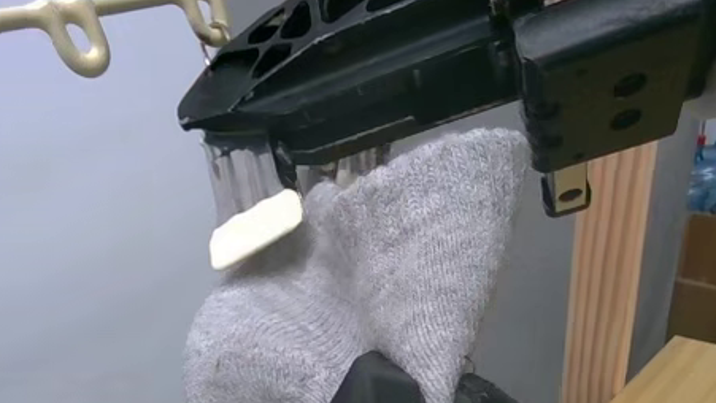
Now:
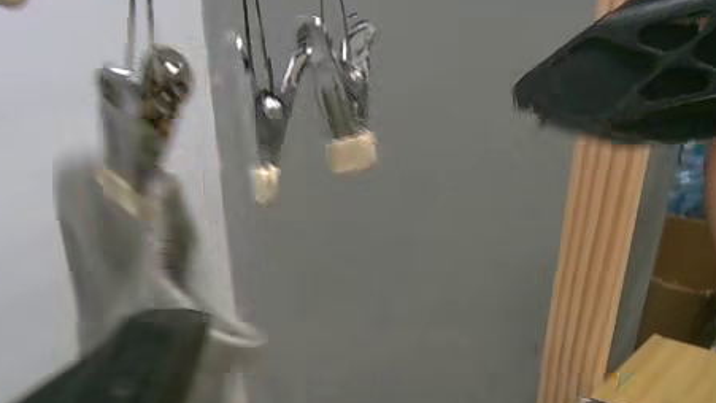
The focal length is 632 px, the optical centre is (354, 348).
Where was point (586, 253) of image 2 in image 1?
[599, 259]
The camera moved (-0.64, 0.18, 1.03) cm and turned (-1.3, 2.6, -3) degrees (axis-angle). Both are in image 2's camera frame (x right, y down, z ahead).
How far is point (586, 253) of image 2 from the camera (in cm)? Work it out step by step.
Same point in image 1: (599, 259)
Lens distortion: small
Without the rotation = (599, 259) rotated by (1.3, -2.6, 3) degrees = (572, 258)
Disparity in x = 572 - 586 = -14 px
Pixels from centre = 572 - 354 = 218 px
Depth = (focal length · move right - pixels from centre · move ahead) / disparity = (632 · (-0.64) - 218 · 1.03) / (-14) = (-404.48 - 224.54) / (-14) = -629.02 / (-14) = 44.9 cm
